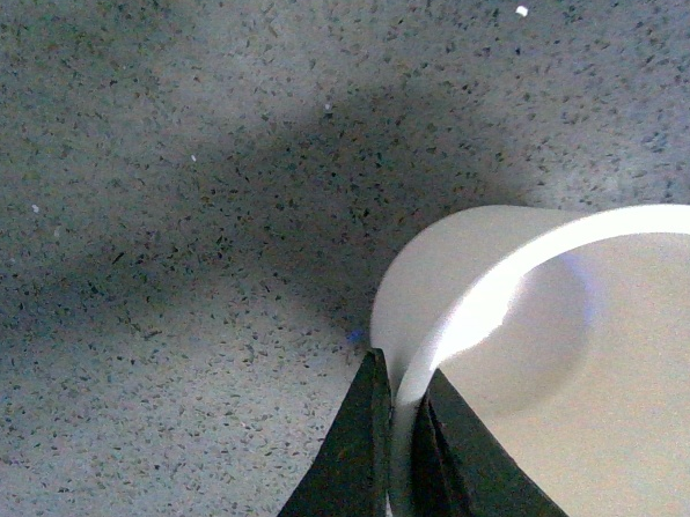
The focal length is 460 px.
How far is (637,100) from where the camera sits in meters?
0.16

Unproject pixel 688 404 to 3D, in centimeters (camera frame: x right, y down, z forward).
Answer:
(9.2, 3.9, 12.0)

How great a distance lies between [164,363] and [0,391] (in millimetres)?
66

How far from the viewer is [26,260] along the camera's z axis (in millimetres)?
168

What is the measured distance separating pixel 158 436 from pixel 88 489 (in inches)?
1.51

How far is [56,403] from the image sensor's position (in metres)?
0.18

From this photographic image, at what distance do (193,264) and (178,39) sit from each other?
0.254 ft

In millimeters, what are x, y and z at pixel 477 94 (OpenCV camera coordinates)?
(46, -57, 159)

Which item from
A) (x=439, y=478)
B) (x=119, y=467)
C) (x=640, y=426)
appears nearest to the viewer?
(x=439, y=478)

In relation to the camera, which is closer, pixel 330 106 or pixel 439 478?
pixel 439 478

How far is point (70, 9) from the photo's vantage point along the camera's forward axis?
6.29 inches

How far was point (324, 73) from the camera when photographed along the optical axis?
158 millimetres

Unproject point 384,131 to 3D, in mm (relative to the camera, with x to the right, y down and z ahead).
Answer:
(14, -44, 160)

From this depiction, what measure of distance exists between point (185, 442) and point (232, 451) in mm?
18

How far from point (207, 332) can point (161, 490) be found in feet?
0.22

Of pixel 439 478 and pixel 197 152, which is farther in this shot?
pixel 197 152

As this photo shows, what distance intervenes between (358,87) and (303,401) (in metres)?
0.12

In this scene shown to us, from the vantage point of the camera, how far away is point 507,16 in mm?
157

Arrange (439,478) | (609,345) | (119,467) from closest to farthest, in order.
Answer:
(439,478), (609,345), (119,467)

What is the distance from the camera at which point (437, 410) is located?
0.256 ft

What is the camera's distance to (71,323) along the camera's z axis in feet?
0.56

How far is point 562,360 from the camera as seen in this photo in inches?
6.49
